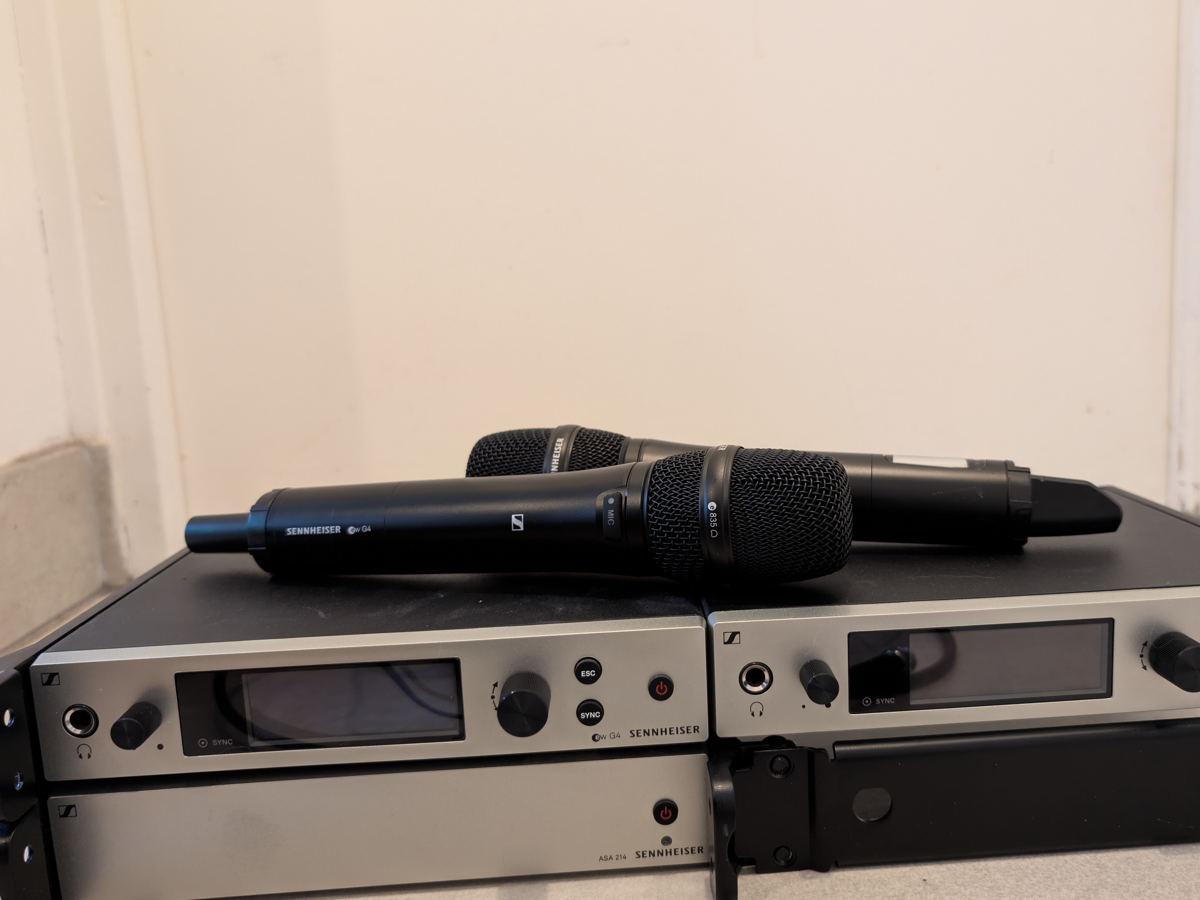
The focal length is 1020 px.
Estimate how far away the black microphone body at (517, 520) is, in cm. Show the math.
Opposite edges: (190, 520), (853, 520)
Real size across the line of sight ≈ 24.2 cm
Size in the image = 853 − 190 = 663 px
Depth = focal length × real size ÷ size in the image = 1020 × 24.2 ÷ 663 = 37.2 cm
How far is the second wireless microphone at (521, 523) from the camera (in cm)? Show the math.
Opposite edges: (189, 519), (853, 519)
Real size across the line of sight ≈ 24.2 cm
Size in the image = 853 − 189 = 664 px
Depth = focal length × real size ÷ size in the image = 1020 × 24.2 ÷ 664 = 37.2 cm
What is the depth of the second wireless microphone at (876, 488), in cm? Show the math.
Opposite edges: (468, 463), (1120, 516)
Real size across the line of sight ≈ 26.1 cm
Size in the image = √((1120 − 468)² + (516 − 463)²) = 654 px
Depth = focal length × real size ÷ size in the image = 1020 × 26.1 ÷ 654 = 40.7 cm
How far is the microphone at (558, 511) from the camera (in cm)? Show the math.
Opposite edges: (192, 519), (852, 519)
Real size across the line of sight ≈ 24.1 cm
Size in the image = 852 − 192 = 660 px
Depth = focal length × real size ÷ size in the image = 1020 × 24.1 ÷ 660 = 37.2 cm
